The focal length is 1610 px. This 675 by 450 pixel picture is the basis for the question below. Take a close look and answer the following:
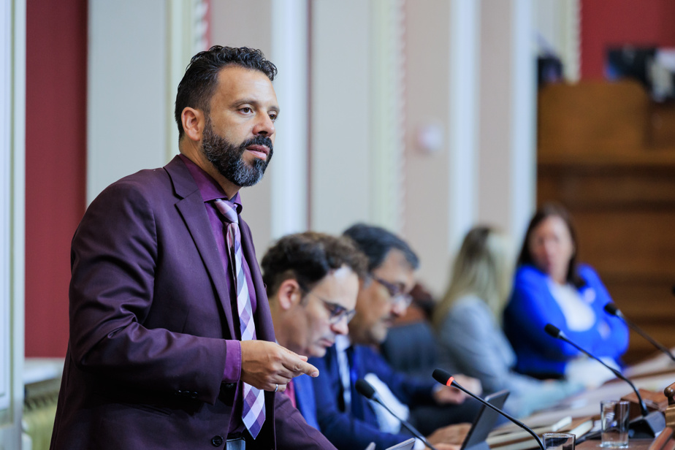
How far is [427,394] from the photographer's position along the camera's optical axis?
248 inches

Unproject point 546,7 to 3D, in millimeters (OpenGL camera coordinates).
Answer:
(2069, 2149, -15930)

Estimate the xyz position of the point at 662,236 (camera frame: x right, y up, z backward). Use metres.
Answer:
(2.66, -0.09, -13.22)

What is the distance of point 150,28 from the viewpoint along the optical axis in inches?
199

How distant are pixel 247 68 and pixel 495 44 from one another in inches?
377

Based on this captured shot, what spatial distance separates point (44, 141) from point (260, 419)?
1715 mm

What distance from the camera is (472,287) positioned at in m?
7.75

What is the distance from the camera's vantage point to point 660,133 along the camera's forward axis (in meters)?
13.0

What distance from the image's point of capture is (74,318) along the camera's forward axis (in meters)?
2.54

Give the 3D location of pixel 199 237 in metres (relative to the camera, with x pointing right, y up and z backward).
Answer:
(-0.24, -0.02, -2.83)

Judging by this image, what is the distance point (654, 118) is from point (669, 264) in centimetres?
120

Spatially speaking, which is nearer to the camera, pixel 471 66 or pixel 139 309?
pixel 139 309

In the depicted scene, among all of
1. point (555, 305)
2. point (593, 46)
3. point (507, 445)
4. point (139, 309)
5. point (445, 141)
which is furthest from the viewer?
point (593, 46)

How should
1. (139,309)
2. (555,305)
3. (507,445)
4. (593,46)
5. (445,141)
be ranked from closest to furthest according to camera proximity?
(139,309)
(507,445)
(555,305)
(445,141)
(593,46)

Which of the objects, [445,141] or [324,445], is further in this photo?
[445,141]

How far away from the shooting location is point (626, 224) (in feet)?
43.8

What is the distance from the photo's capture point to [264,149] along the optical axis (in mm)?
3020

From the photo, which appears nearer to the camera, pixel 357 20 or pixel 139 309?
pixel 139 309

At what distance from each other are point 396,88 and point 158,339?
25.6 feet

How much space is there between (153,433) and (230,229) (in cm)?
49

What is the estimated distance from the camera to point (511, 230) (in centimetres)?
1230

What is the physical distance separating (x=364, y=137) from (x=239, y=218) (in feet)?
19.5

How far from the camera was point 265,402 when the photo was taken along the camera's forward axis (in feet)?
10.3
